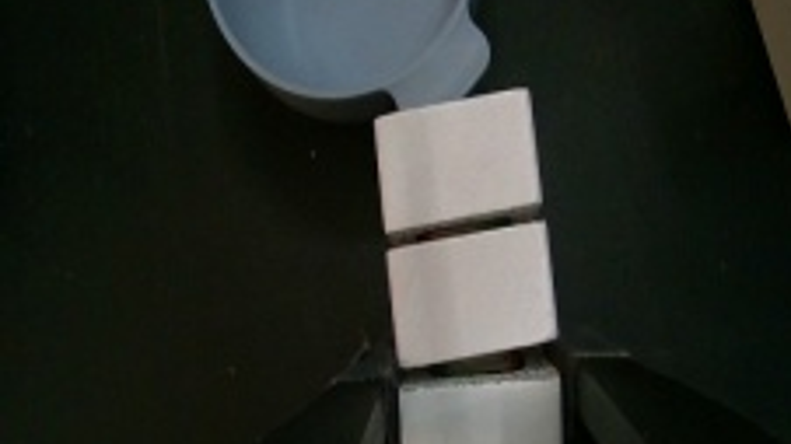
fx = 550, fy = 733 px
The z-distance from the camera to the white sushi roll is 0.113 metres.
The physical length of the white sushi roll comes to roughly 0.033 metres.
